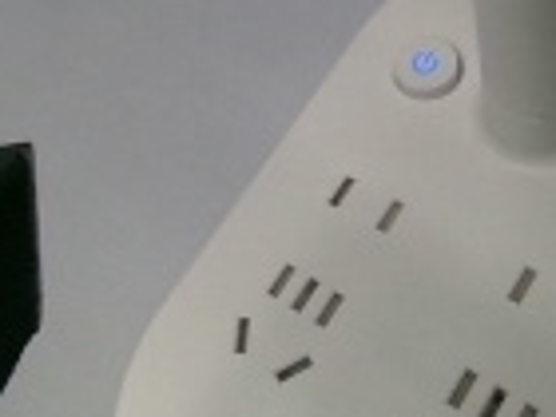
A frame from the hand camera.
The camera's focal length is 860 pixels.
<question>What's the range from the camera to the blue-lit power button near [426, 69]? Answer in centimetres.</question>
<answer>19.6</answer>
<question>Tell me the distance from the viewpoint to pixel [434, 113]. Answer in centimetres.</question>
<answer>19.3</answer>
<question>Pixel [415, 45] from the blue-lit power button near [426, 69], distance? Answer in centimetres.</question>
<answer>0.8</answer>
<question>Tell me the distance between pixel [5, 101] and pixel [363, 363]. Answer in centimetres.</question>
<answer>15.4</answer>
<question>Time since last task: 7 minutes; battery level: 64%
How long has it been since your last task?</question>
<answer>7 minutes</answer>
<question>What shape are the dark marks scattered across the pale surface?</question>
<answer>Short, thin rectangles</answer>
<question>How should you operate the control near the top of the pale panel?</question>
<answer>Press it gently straight down with one fingertip, then release.</answer>
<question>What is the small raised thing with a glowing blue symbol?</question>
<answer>A power button</answer>
